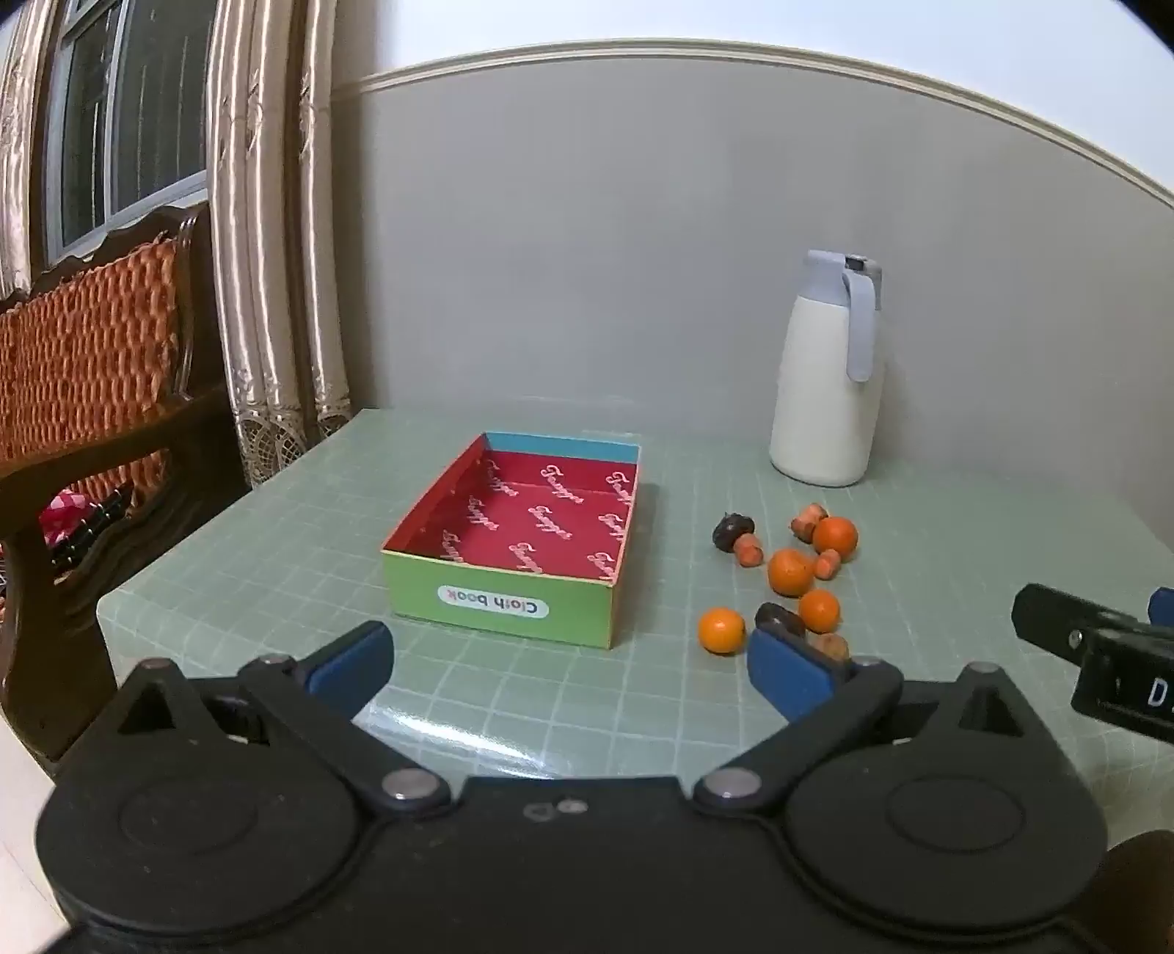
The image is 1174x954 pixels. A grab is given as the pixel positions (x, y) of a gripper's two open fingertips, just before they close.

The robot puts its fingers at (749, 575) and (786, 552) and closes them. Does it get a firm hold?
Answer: No

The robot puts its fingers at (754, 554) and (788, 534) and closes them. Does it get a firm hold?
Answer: No

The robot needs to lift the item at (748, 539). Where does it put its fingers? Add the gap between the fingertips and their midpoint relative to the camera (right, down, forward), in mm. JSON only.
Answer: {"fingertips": [[710, 557], [768, 535]], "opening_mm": 73, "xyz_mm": [145, 43, 469]}

